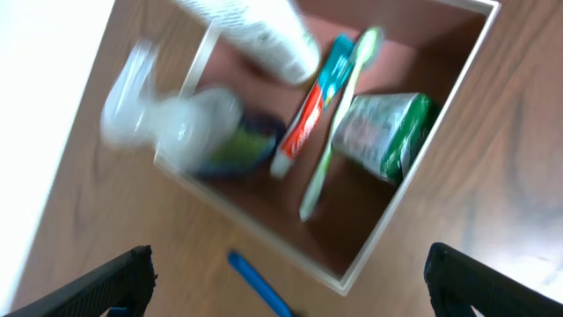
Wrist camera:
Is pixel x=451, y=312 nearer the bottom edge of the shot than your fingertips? Yes.
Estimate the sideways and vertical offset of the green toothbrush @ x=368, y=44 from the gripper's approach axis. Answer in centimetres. 8 centimeters right / 5 centimeters up.
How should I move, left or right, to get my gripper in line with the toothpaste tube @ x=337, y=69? Right.
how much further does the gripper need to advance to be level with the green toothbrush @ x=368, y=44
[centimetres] ~21 centimeters.
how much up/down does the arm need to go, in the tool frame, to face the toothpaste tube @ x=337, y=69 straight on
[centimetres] 3 centimeters up.
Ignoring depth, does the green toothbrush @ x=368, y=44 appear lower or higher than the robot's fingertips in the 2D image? Higher.
